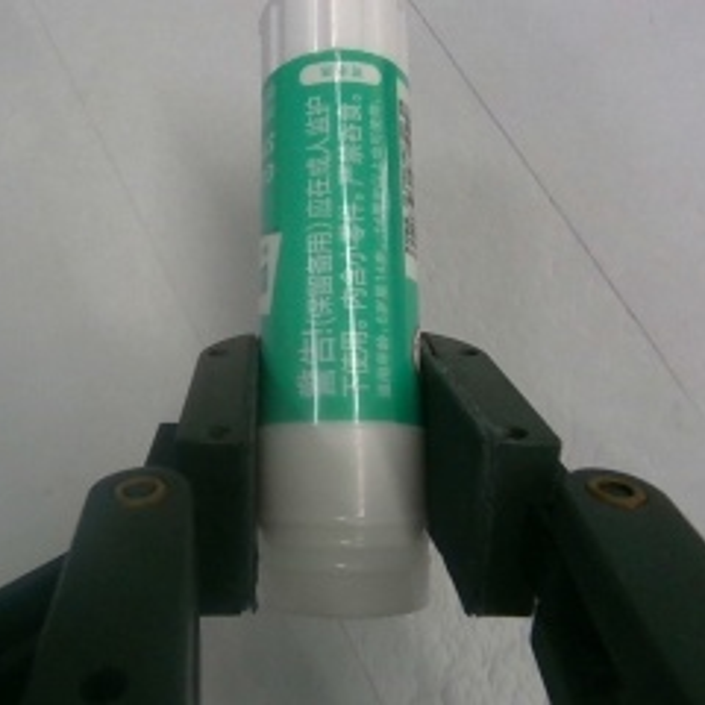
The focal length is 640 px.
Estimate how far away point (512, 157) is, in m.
0.158
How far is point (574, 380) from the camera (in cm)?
14.3
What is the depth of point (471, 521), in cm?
6.9
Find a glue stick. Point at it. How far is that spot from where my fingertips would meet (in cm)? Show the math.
Where the fingertips would meet: pixel (331, 389), depth: about 11.2 cm
Glue stick: pixel (345, 547), depth: about 7.1 cm
Forward = object depth - fingertip depth = 7.1 - 11.2 = -4.1 cm
Right of the fingertips: about -0.2 cm
Down from the fingertips: about 1.5 cm
Total distance = sqrt(forward^2 + right^2 + down^2) = sqrt((-4.1)^2 + (-0.2)^2 + 1.5^2) = 4.4 cm
